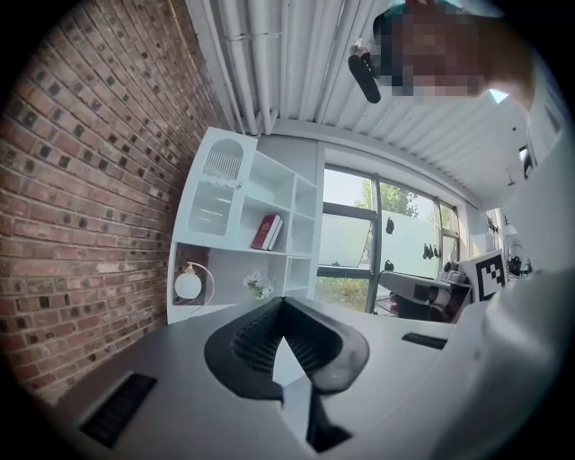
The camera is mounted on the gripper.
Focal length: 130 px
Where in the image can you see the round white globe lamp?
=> (188, 285)
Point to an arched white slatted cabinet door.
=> (222, 163)
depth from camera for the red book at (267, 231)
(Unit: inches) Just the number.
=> 37.5
